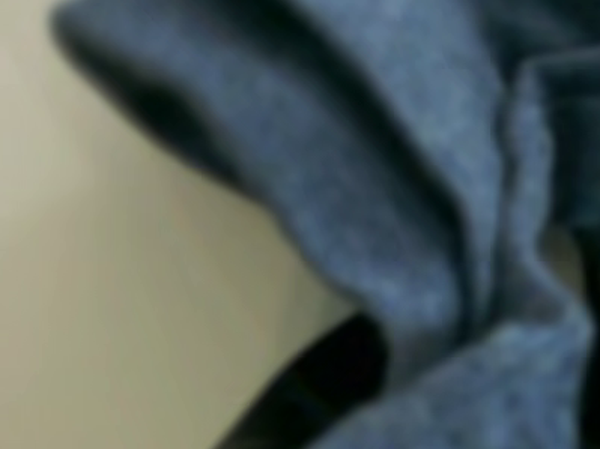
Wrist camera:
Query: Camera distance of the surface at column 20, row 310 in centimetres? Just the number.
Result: 12.4
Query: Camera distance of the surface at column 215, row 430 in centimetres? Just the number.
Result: 12.0
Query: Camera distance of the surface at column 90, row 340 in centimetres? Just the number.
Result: 12.3
